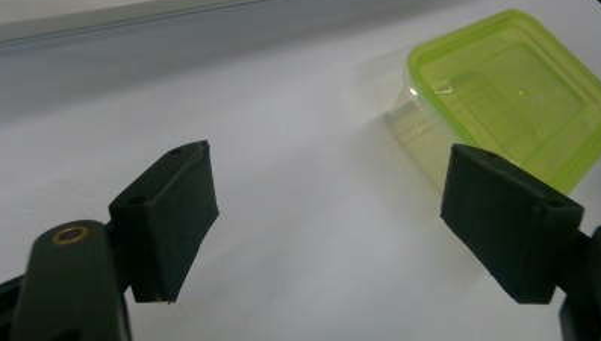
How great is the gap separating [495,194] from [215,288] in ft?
0.388

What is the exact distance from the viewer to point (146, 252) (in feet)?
0.242

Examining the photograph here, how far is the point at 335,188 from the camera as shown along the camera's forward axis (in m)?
0.188

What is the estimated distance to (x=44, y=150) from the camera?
0.503 feet

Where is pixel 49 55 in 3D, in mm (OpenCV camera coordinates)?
(-132, -60, 174)

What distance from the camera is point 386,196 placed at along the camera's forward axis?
195mm

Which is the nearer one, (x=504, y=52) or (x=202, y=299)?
(x=202, y=299)

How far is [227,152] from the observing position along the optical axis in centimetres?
17.9

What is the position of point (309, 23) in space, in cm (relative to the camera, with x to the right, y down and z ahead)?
(0.7, -10.9, 24.3)

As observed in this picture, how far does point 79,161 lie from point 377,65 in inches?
7.81

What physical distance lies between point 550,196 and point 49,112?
0.203 meters

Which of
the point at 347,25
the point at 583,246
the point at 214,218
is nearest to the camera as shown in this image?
the point at 583,246

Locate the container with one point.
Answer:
(516, 103)

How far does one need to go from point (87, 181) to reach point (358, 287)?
0.139 m

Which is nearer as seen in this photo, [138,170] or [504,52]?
[138,170]

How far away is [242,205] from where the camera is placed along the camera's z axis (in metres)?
0.168

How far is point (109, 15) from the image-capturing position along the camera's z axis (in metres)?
0.182

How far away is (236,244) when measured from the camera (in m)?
0.158
